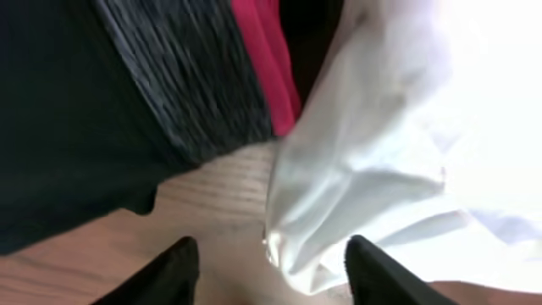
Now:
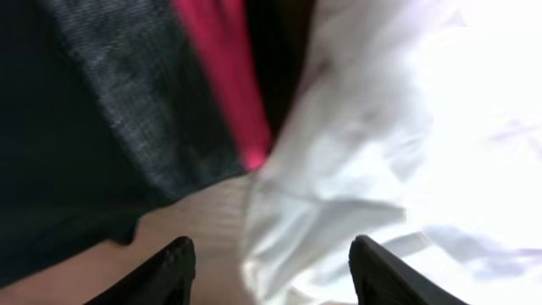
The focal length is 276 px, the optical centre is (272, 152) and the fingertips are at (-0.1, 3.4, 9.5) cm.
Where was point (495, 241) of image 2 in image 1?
out of view
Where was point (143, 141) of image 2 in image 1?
[161, 95]
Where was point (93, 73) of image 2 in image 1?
[106, 13]
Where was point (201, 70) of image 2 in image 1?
[226, 14]
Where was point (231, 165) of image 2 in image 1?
[257, 127]
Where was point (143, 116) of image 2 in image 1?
[161, 66]
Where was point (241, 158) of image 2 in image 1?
[269, 119]
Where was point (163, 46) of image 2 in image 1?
out of view
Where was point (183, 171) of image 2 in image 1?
[204, 132]
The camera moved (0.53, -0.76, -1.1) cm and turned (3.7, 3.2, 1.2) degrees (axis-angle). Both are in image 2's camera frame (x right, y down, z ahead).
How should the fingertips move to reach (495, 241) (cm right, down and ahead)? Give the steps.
Same point in image 1: out of view, so can't triangulate
Depth by eye ≈ 18.1 cm
Right of the camera ≈ 14.9 cm
Down from the camera ≈ 5.9 cm
Offset = (right, down, depth) - fingertips = (14.9, 5.9, 18.1) - (-0.1, 3.4, 9.5) = (15.0, 2.5, 8.6) cm
Would closing now pinch that exact spot? no
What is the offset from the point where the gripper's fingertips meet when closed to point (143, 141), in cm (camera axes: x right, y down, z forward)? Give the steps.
Same point in image 1: (161, 95)
Lens distortion: small
With the camera's turn undone = (161, 95) rotated by (-3.7, -3.2, -1.2) degrees = (143, 115)
Shift in y = 115 - 141 = -26 px
Pixels from centre = 115 - 152 = -37 px
Depth = (focal length × move down - pixels from centre × move ahead) / shift = (276 × (-0.76) - (-37) × (-1.1)) / (-26) = (-209.76 - 40.7) / (-26) = -250.46 / (-26) = 9.6 cm
Right of the camera = (x - centre x) × depth / focal length = (143 - 272) × 9.6 / 276 = -4.5 cm
Down from the camera = (y - centre y) × depth / focal length = (141 - 152) × 9.6 / 276 = -0.4 cm
Offset = (right, down, depth) - fingertips = (-4.5, -0.4, 9.6) - (-0.1, 3.4, 9.5) = (-4.4, -3.8, 0.1) cm
Would closing now pinch that exact spot? no
